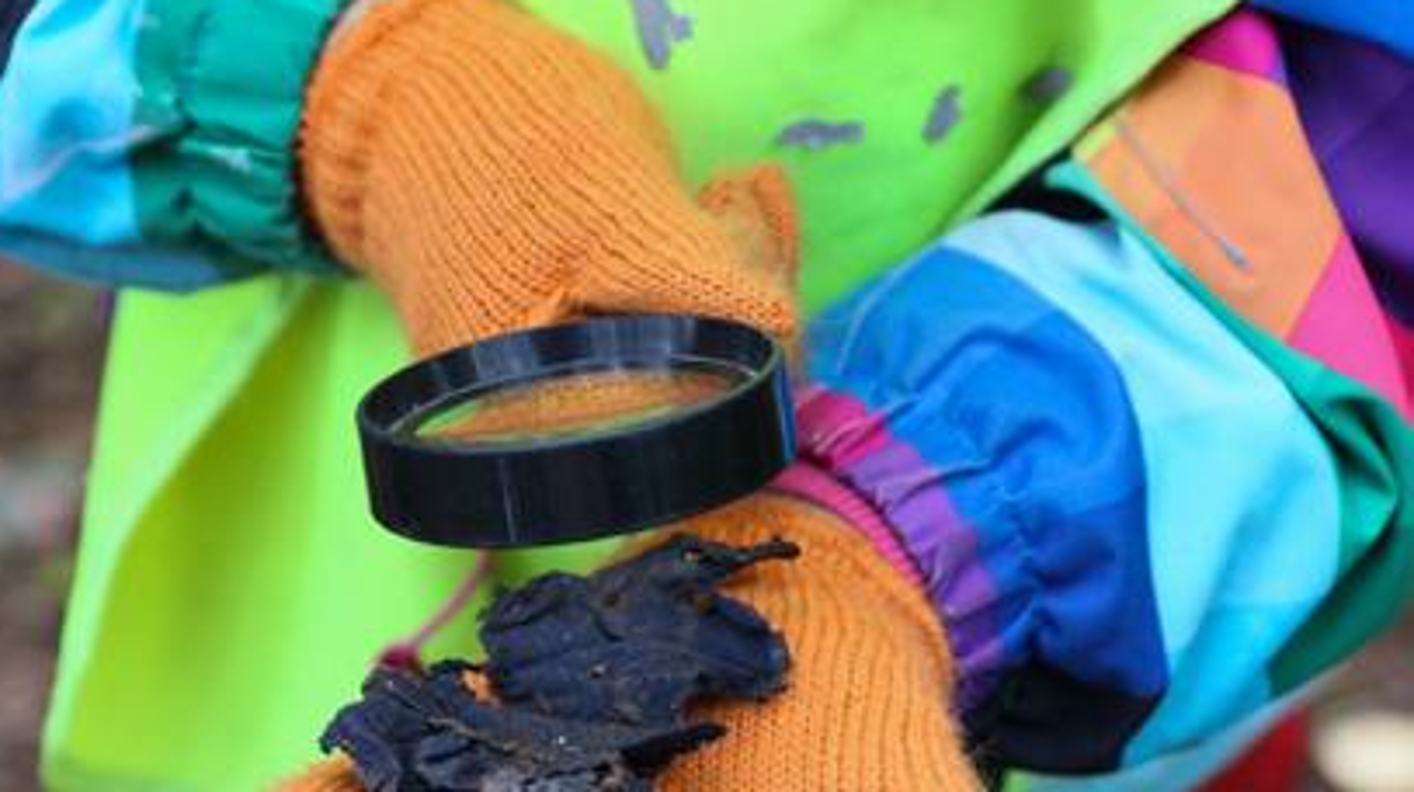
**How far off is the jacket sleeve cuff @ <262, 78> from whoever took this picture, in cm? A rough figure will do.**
63 cm

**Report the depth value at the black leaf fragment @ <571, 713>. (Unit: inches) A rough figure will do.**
22 in

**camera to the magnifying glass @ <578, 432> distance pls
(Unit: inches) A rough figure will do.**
22 in

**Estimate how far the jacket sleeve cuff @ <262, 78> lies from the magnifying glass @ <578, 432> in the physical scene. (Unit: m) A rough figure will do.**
0.11 m

